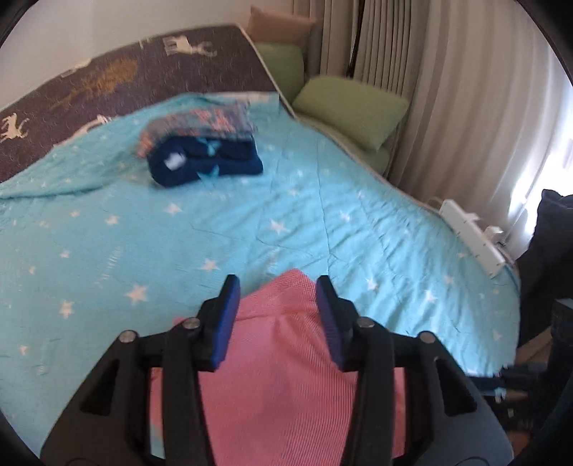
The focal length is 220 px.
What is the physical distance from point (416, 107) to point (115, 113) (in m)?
1.21

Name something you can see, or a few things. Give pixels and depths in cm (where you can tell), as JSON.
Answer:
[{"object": "pink knit garment", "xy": [286, 358], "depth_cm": 14.0}, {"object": "white power strip", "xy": [473, 237]}, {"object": "turquoise star quilt", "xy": [251, 222], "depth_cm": 27.7}, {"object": "brown deer-print headboard cover", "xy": [107, 71]}]

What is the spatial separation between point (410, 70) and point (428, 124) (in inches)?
10.65

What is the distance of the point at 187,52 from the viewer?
65.8 cm

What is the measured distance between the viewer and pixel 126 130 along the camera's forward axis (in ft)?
1.66

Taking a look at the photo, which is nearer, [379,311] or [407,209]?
[379,311]

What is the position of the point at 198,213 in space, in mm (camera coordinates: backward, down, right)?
(-284, -21, -107)

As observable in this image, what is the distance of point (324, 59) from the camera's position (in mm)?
926

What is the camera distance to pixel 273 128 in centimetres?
62.5

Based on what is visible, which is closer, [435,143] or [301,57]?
[435,143]

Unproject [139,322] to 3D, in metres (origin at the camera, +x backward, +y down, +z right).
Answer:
(-0.170, 0.093, -0.138)

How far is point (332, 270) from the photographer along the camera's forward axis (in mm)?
234

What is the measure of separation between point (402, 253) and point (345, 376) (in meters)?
0.22

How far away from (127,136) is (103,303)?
1.814 ft

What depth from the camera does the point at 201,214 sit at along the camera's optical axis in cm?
28.2

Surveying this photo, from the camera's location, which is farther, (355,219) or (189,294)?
(355,219)

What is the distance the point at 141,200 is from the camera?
0.30m

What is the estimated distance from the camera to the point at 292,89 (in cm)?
97.8
